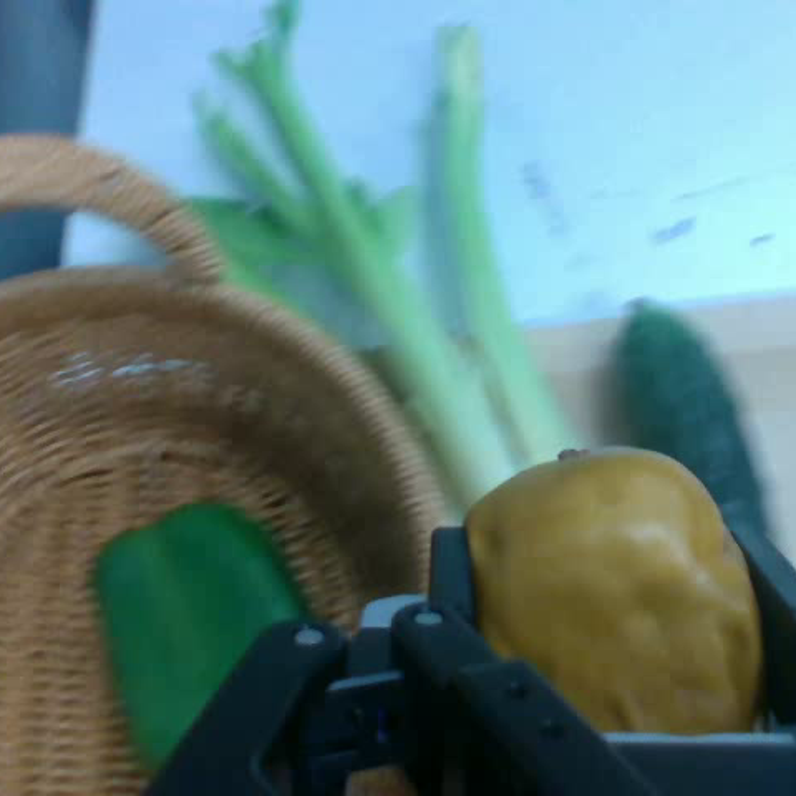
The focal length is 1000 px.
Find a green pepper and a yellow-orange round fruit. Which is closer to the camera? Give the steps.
Green pepper: pixel (189, 584), depth ≈ 29.8 cm
Yellow-orange round fruit: pixel (614, 584), depth ≈ 14.8 cm
Compare the depths: 14.8 < 29.8
Closer to the camera: yellow-orange round fruit
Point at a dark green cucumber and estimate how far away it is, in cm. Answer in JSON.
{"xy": [675, 405], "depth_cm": 34.5}
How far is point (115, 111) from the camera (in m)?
0.467
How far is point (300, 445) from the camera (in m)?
0.358
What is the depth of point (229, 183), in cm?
44.4
